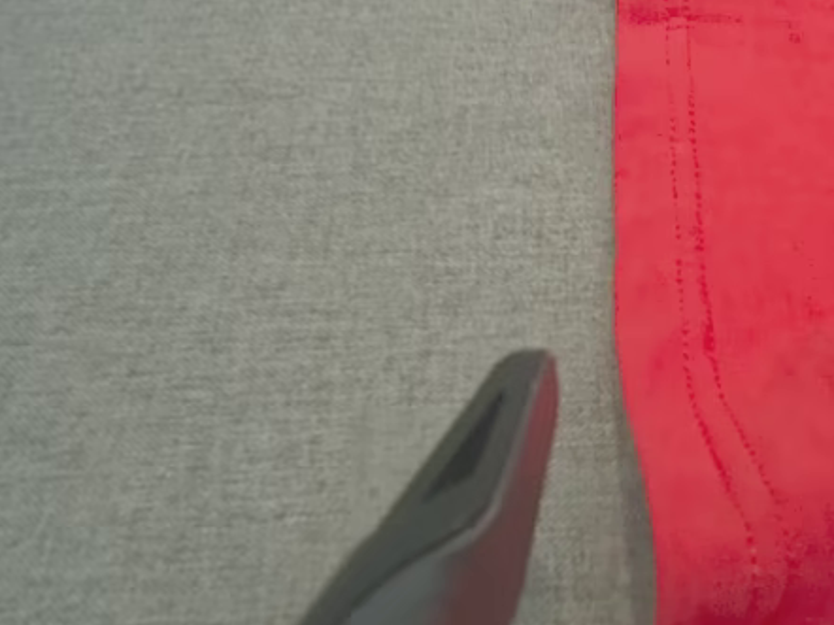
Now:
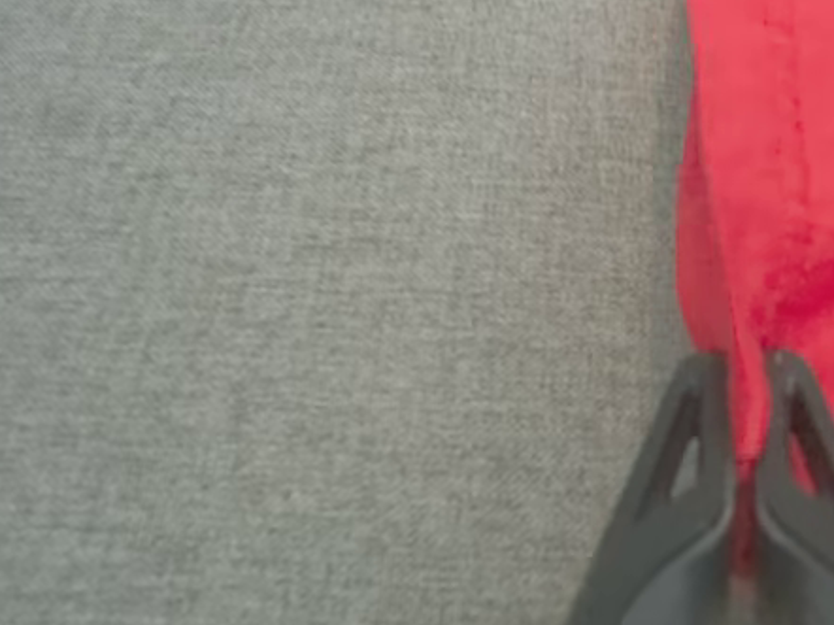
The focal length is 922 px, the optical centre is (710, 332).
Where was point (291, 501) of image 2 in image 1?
out of view
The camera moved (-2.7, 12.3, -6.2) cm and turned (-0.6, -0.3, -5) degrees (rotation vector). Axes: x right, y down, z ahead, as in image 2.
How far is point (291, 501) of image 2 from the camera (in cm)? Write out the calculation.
Match in image 1: out of view, so can't triangulate
Depth ≈ 12.0 cm
